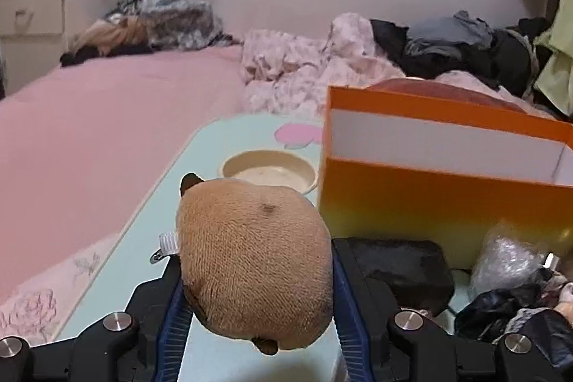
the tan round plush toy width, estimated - 41 mm
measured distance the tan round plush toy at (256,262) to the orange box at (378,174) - 107 mm
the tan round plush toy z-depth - 92 mm
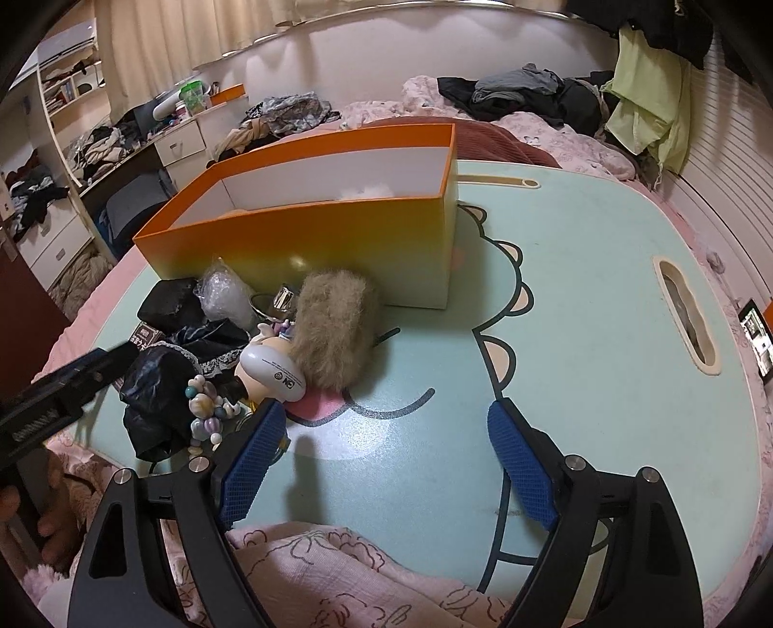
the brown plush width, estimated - 37 mm
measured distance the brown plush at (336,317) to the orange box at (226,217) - 84 mm
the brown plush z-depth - 122 mm
